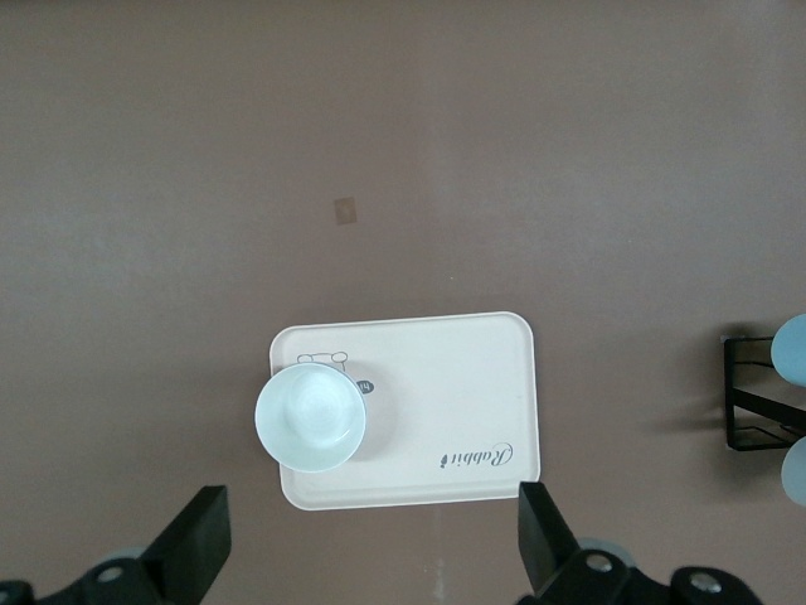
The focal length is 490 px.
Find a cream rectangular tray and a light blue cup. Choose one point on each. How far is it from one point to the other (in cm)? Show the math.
Cream rectangular tray: at (446, 383), depth ≈ 57.4 cm
Light blue cup: at (782, 353), depth ≈ 47.0 cm
Difference in the image plane ≈ 32.2 cm
Depth difference = 57.4 - 47.0 = 10.4 cm
Straight-line distance = √(difference in the image plane² + depth difference²) = √(32.2² + 10.4²) = 33.8 cm
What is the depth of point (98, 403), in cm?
58.7
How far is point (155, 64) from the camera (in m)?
0.56
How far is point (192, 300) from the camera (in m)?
0.58
